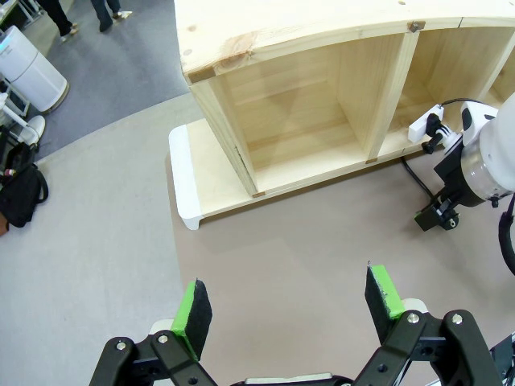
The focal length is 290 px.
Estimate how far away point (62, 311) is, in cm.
55.6
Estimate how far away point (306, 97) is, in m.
0.503
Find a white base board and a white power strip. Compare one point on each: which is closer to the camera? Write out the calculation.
White base board: at (183, 181), depth ≈ 50.4 cm
White power strip: at (420, 124), depth ≈ 34.5 cm
Comparison: 34.5 < 50.4
Closer: white power strip
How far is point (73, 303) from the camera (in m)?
0.558
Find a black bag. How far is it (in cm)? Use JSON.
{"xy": [20, 193], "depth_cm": 68.9}
